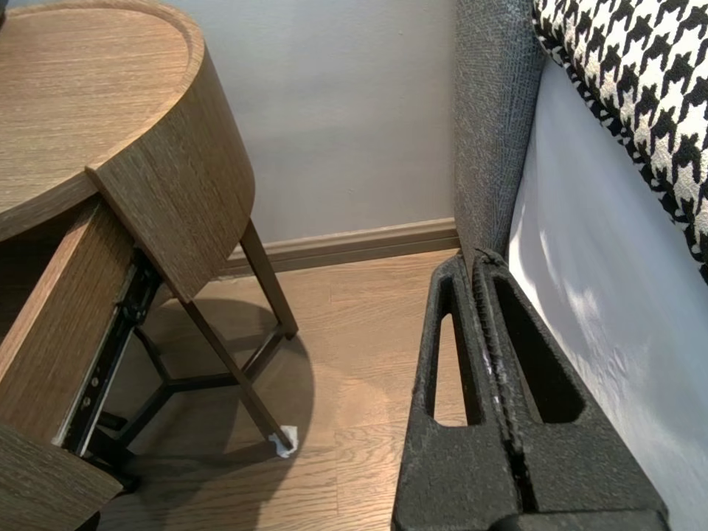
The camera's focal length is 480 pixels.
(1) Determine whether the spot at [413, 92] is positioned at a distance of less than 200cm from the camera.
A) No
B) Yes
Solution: B) Yes
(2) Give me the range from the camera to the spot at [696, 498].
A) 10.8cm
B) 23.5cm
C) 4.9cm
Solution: B) 23.5cm
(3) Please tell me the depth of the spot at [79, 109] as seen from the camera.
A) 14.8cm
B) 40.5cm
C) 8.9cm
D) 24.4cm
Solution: B) 40.5cm
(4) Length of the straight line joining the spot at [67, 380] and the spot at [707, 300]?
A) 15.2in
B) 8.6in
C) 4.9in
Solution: A) 15.2in
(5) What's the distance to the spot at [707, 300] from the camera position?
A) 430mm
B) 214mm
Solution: B) 214mm
